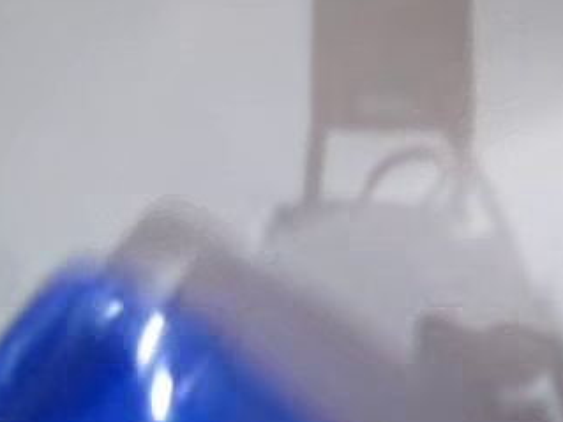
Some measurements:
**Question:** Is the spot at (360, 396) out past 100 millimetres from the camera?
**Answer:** yes

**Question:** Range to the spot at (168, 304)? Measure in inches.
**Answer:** roughly 8.3 inches

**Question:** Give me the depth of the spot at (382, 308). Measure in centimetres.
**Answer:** roughly 19.9 centimetres

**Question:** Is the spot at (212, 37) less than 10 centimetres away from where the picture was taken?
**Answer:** no

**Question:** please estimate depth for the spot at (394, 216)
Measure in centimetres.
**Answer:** roughly 19.9 centimetres

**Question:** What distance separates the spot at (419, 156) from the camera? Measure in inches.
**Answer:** roughly 7.8 inches

